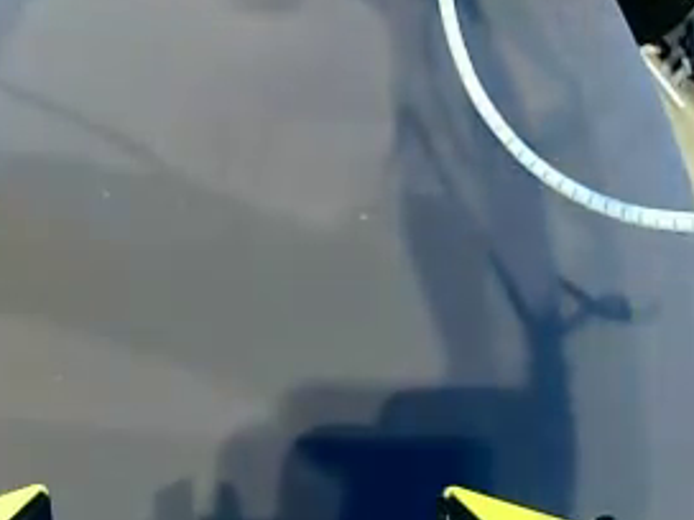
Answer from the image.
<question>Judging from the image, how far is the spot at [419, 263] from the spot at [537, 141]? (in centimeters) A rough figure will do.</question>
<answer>14 centimeters.</answer>
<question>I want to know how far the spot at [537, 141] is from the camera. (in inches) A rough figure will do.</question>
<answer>15 inches.</answer>
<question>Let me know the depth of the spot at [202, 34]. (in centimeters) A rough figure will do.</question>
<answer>41 centimeters.</answer>
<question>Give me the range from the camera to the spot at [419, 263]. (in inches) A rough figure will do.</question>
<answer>13 inches.</answer>
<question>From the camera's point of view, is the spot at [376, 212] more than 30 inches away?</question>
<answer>Nope.</answer>
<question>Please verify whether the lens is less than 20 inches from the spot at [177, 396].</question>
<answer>Yep.</answer>
